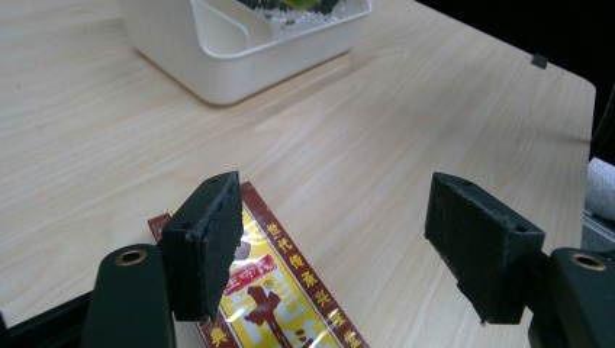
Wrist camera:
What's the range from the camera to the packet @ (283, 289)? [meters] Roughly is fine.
0.15 m

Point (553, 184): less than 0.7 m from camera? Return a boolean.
true

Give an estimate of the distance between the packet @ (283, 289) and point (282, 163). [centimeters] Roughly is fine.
11 cm

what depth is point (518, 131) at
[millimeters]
334 mm

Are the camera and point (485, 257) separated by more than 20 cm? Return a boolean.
false

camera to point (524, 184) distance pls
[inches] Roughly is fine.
11 in

